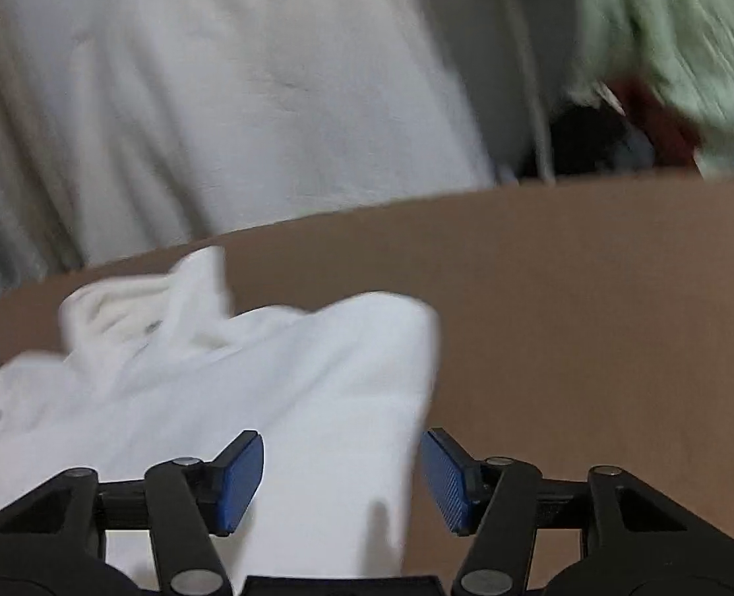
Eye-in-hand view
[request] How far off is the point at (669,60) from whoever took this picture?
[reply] 71.7 cm
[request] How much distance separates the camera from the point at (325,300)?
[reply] 43.2 cm
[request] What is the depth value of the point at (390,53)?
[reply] 82.0 cm
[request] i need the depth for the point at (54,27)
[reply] 107.1 cm
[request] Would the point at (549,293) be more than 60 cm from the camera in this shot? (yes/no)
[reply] no
